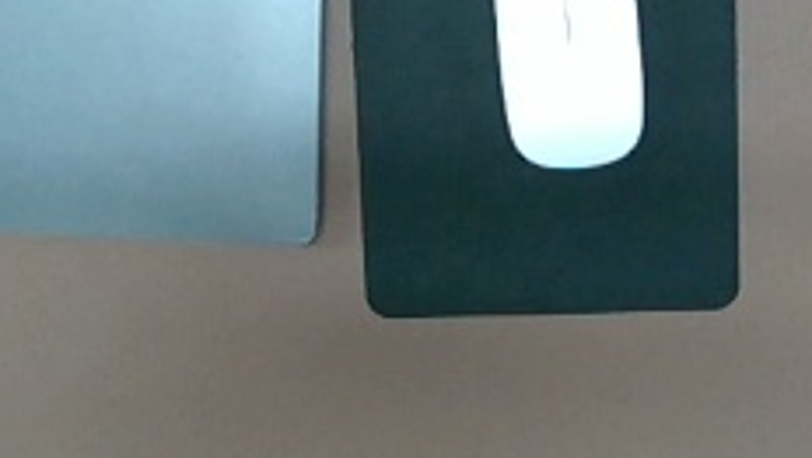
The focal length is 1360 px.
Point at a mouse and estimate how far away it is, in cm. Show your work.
Position in the image: (565, 5)
Endpoints: (499, 39), (639, 30)
Apparent span = √((639 - 499)² + (39 - 30)²) = 140 px
True span ≈ 5.9 cm
Distance = focal length · true span / apparent span = 1360 · 5.9 / 140 = 57.3 cm
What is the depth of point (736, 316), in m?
0.595
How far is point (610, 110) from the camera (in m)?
0.580
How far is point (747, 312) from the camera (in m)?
0.594
